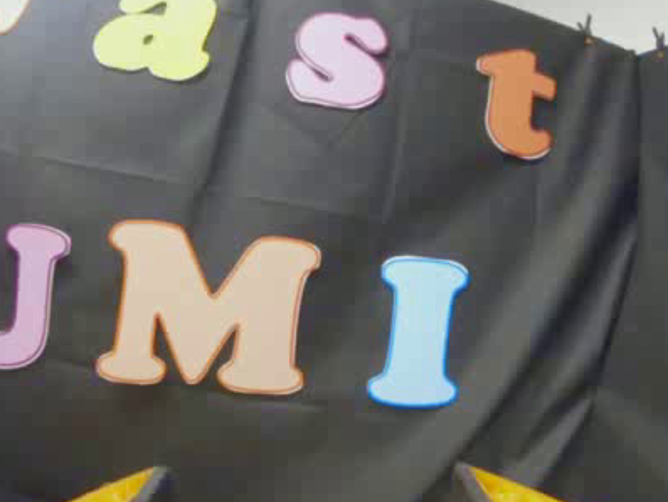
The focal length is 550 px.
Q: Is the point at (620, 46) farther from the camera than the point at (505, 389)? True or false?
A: True
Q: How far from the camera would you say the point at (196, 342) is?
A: 0.873m
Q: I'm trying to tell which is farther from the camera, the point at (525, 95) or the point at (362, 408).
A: The point at (525, 95)
